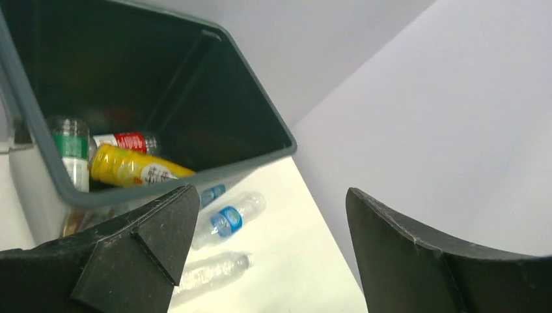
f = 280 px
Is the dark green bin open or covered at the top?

The dark green bin is open at the top.

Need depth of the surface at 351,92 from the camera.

approx. 91.1 cm

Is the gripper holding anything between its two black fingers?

No, it's empty.

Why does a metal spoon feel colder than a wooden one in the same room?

Metal conducts heat away from your hand faster than wood does.

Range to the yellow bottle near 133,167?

approx. 45.9 cm

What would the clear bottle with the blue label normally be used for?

It is normally used for holding a drink such as water.

